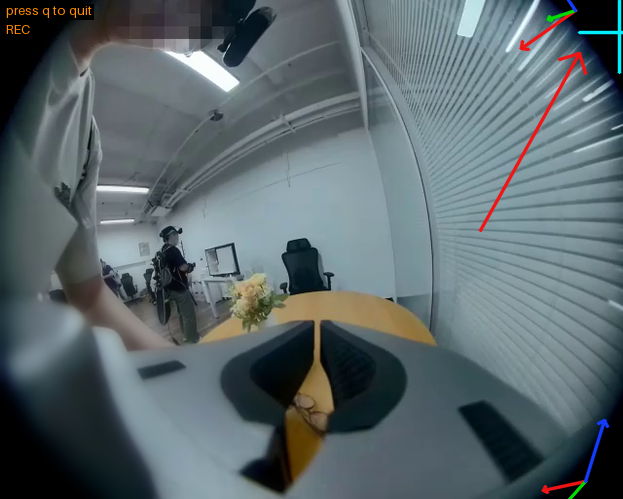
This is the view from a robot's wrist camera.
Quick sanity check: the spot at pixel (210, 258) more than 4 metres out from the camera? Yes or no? no
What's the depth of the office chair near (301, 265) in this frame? approx. 2.10 metres
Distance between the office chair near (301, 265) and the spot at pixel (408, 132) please approx. 1.88 metres
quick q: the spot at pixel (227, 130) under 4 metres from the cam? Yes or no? yes
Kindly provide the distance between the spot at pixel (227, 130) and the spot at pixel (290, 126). approx. 1.71 metres
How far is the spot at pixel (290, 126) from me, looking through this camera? approx. 1.71 metres
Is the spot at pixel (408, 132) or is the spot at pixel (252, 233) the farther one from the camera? the spot at pixel (252, 233)
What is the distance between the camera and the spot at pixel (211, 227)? approx. 3.09 metres
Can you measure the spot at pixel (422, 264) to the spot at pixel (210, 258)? approx. 2.84 metres
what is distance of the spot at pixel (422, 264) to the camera approx. 0.74 metres
